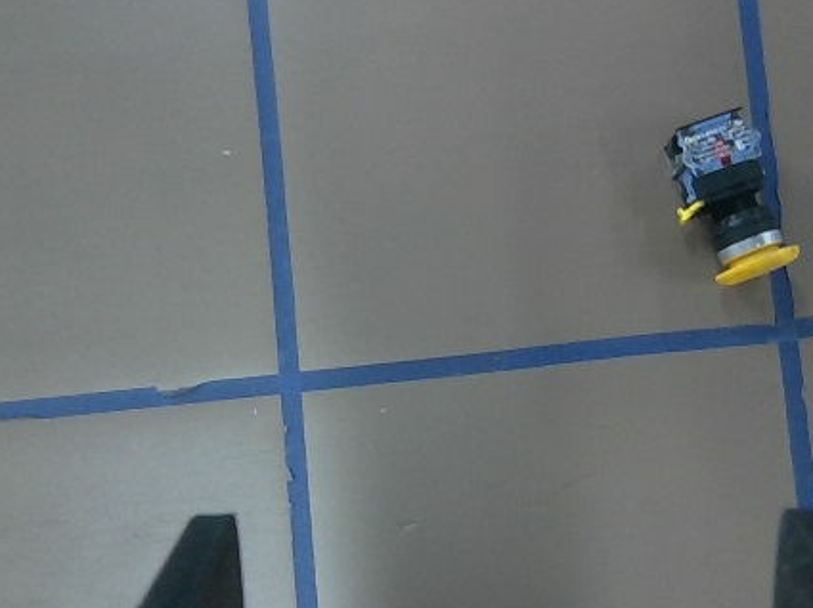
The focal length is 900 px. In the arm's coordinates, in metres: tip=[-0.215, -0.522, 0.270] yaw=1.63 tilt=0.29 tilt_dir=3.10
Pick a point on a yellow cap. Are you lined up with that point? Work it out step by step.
Yellow cap: pixel (760, 260)
Spot straight below the gripper: (465, 451)
Error right in the image ≈ 0.133 m
Error up in the image ≈ 0.084 m
Image right, in the arm's axes = (cos(yaw), sin(yaw)) = (cos(1.63), sin(1.63)) = (-0.059, 0.998)
Image up, in the arm's axes = (-sin(yaw), cos(yaw)) = (-0.998, -0.059)
Move = error right × image right + error up × image up = 0.133 × (-0.059, 0.998) + 0.084 × (-0.998, -0.059) = (-0.092, 0.128) m
New position = tip + move = (-0.215, -0.522) + (-0.092, 0.128) = (-0.307, -0.394) m
Length of the move = √((-0.092)² + 0.128²) = 0.158 m
Lined up (within 0.02 m)? 0.158 ≥ 0.02, so no
